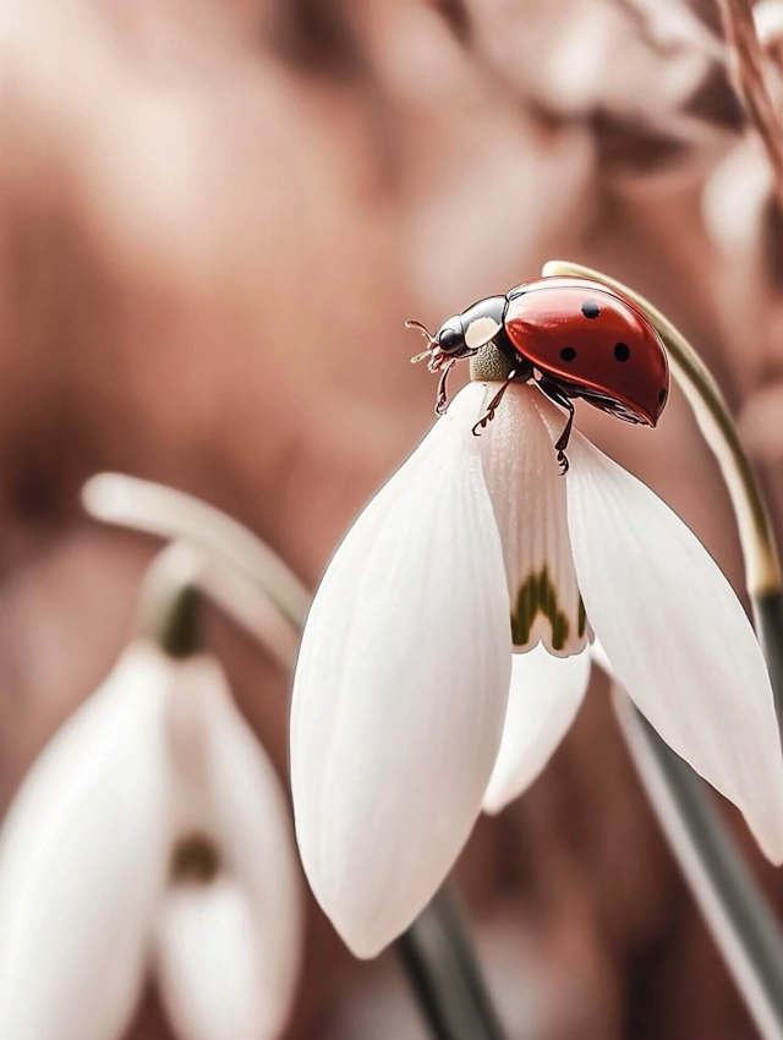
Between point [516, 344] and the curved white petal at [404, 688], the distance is 1.3 cm.
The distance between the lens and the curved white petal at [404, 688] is 3.9 cm.
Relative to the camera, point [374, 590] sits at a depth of 4.0 cm.
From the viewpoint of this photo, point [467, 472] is 4.2 cm away.
